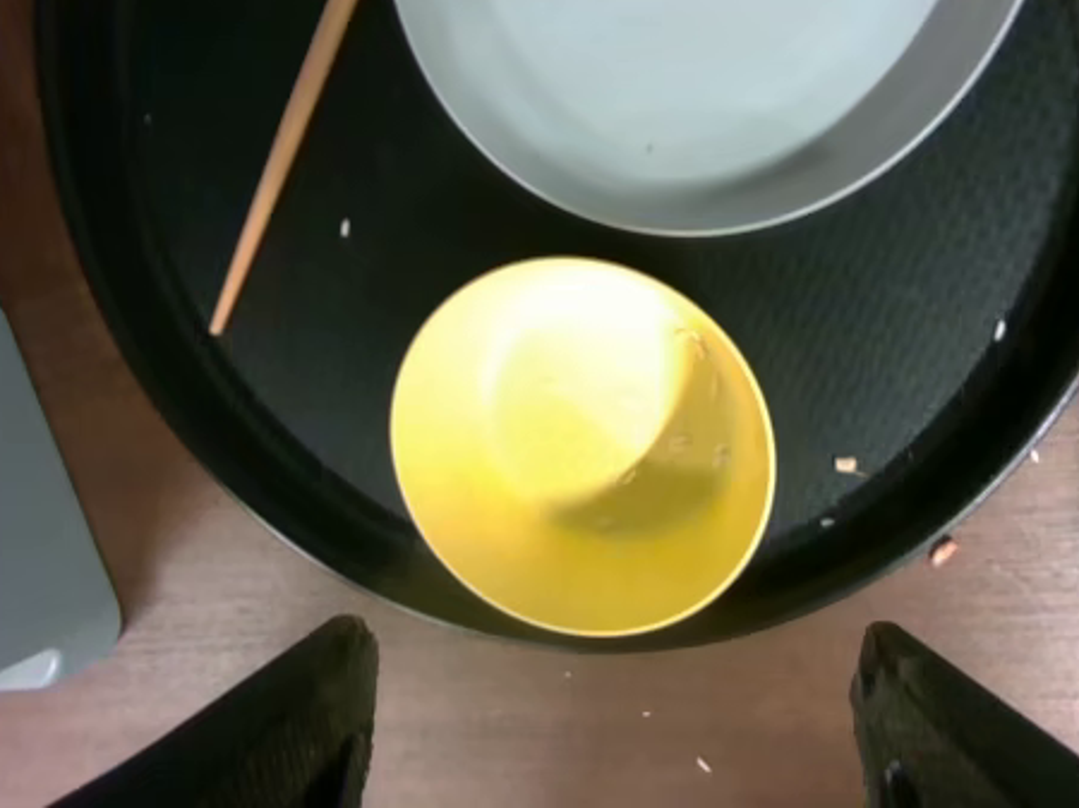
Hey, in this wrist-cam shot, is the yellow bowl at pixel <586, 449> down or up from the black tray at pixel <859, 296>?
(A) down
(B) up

(A)

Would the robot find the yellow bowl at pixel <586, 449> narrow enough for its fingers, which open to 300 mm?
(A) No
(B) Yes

(B)

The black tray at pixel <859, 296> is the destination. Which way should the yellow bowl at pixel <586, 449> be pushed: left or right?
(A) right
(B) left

(A)

